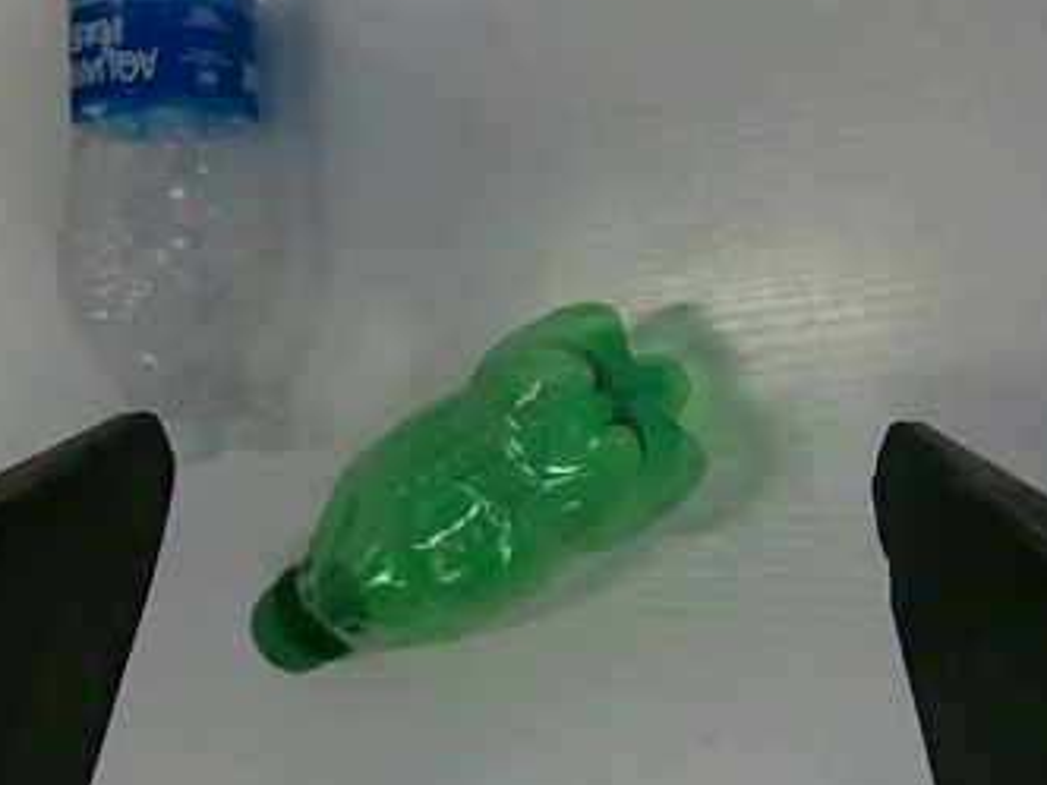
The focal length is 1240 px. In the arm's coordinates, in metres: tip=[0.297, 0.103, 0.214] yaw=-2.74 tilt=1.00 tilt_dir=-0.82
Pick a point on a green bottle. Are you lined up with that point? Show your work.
Green bottle: pixel (553, 458)
Going straight down, the gripper lands at: (889, 392)
Error right in the image ≈ -0.068 m
Error up in the image ≈ -0.015 m
Image right, in the arm's axes = (cos(yaw), sin(yaw)) = (cos(-2.74), sin(-2.74)) = (-0.920, -0.391)
Image up, in the arm's axes = (-sin(yaw), cos(yaw)) = (0.391, -0.920)
Move = error right × image right + error up × image up = -0.068 × (-0.920, -0.391) + (-0.015) × (0.391, -0.920) = (0.057, 0.040) m
New position = tip + move = (0.297, 0.103) + (0.057, 0.040) = (0.354, 0.143) m
Length of the move = √(0.057² + 0.040²) = 0.070 m
Lined up (within 0.02 m)? 0.070 ≥ 0.02, so no
